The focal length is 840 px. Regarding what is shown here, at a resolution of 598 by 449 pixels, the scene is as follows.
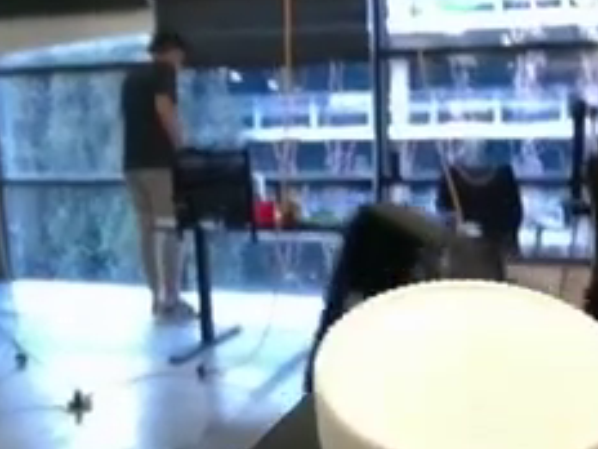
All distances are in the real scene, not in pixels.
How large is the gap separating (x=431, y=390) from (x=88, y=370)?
456.9 cm

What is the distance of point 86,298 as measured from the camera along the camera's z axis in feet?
18.511

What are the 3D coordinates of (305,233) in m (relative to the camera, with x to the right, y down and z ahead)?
(0.050, 0.062, 5.175)

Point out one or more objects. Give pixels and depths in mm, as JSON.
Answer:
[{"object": "cap", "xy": [478, 401], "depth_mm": 65}]

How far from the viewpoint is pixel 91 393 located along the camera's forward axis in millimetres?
4077

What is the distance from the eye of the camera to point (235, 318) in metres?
5.129

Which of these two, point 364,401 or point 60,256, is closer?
point 364,401

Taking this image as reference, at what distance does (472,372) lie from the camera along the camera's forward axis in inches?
2.66

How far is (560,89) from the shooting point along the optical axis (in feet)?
15.634

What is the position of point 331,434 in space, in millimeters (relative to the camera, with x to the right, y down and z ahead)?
(3, 17, 67)

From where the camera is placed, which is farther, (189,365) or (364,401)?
(189,365)

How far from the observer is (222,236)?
5.210 m

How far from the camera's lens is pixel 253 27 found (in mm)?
5219

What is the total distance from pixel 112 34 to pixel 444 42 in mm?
2095

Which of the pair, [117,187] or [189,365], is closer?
[189,365]

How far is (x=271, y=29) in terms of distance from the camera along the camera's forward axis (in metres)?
5.193

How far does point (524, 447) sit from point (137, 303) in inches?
218.31

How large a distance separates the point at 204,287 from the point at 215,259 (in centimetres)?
46.5
